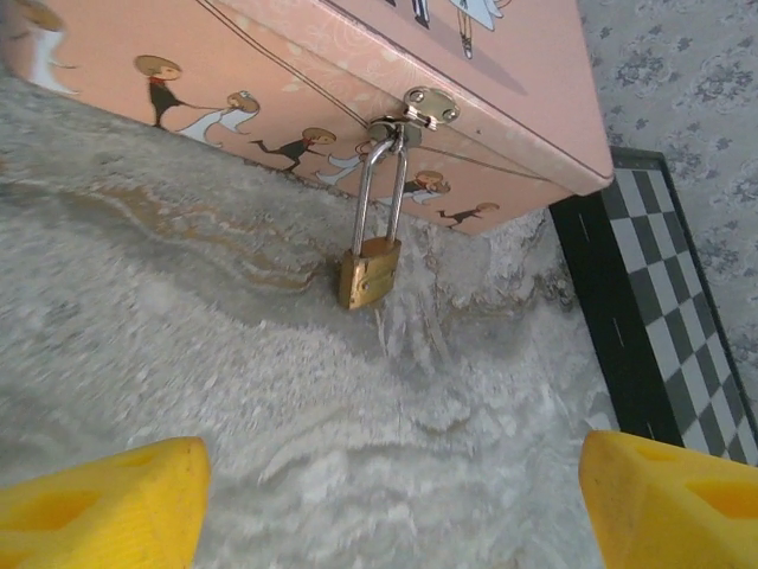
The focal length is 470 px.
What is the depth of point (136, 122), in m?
0.169
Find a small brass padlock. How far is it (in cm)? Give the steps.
Location: (370, 263)
Endpoints: (361, 306), (397, 125)
Size in the image = sqrt((397 - 361)**2 + (306 - 125)**2) = 185 px
Actual size ~ 7.8 cm
Distance = focal length * actual size / size in the image = 470 * 7.8 / 185 = 19.8 cm
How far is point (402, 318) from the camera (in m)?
0.231
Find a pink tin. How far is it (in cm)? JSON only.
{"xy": [277, 83], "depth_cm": 15.1}
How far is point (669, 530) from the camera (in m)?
0.065
